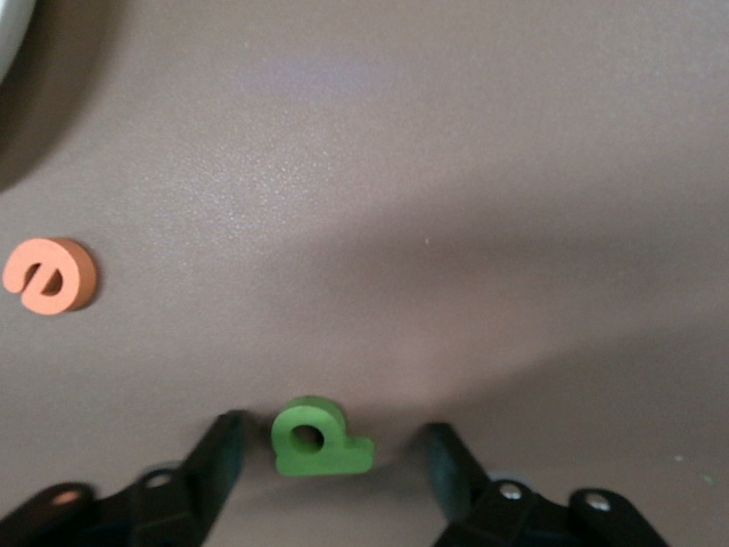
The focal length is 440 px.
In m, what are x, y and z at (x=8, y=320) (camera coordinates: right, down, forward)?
(-0.127, 0.016, 0.155)

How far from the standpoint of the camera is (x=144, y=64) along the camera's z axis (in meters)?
0.141

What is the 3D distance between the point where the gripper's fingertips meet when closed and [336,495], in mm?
20

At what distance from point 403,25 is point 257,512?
0.555 feet

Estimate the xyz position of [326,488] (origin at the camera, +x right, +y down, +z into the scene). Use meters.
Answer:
(-0.014, 0.074, 0.152)

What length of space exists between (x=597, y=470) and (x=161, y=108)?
18.5 cm

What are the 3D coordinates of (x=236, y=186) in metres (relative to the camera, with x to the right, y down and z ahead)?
(-0.042, -0.029, 0.143)

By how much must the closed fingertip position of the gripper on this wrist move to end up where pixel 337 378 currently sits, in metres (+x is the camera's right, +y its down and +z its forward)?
(0.001, -0.025, -0.016)

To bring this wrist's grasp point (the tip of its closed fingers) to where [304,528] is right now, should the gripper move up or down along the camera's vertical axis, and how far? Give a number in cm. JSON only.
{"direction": "down", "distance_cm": 3.0}

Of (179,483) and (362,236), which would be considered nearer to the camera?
(179,483)

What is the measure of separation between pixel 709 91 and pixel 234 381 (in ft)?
0.566

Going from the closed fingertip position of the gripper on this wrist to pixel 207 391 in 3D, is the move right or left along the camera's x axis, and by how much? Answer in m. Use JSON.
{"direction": "left", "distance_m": 0.044}

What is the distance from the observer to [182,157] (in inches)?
5.63

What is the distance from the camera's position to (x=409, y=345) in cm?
14.4

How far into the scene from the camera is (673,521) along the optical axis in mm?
144

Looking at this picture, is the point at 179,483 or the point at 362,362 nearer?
the point at 179,483

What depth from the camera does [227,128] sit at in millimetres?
141

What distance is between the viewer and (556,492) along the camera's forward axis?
0.146m

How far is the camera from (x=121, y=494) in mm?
112

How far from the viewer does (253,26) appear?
5.37 inches

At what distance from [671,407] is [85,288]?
0.194 metres

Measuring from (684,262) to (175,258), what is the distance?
162mm

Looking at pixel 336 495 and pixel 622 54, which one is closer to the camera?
pixel 622 54

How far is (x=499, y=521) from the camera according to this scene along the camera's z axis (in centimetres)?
9.8

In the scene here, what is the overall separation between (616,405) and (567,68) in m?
0.106
